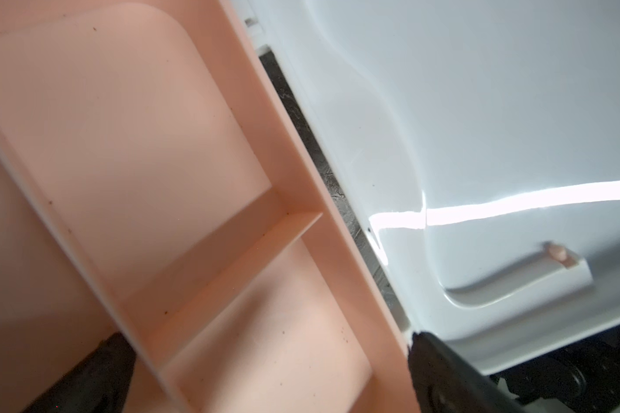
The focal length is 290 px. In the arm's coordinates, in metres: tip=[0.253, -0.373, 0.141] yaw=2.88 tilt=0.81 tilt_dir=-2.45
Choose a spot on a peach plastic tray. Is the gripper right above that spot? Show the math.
Peach plastic tray: pixel (85, 45)
Going straight down, the gripper lands at: (226, 322)
Offset right in the image ≈ -0.061 m
Offset up in the image ≈ 0.095 m
Image right, in the arm's axes = (cos(yaw), sin(yaw)) = (cos(2.88), sin(2.88)) = (-0.966, 0.259)
Image up, in the arm's axes = (-sin(yaw), cos(yaw)) = (-0.259, -0.966)
Move = offset right × image right + offset up × image up = -0.061 × (-0.966, 0.259) + 0.095 × (-0.259, -0.966) = (0.034, -0.108) m
Target = tip + move = (0.253, -0.373) + (0.034, -0.108) = (0.287, -0.481) m
Distance to move = √(0.034² + (-0.108)²) = 0.113 m
Lined up (within 0.02 m)? 0.113 ≥ 0.02, so no
